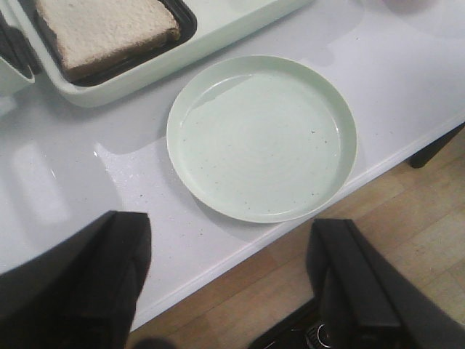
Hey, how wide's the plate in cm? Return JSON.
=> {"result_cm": 18.3}
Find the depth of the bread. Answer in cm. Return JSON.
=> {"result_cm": 32.7}
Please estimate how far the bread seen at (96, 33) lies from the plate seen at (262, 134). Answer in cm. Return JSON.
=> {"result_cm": 18.2}
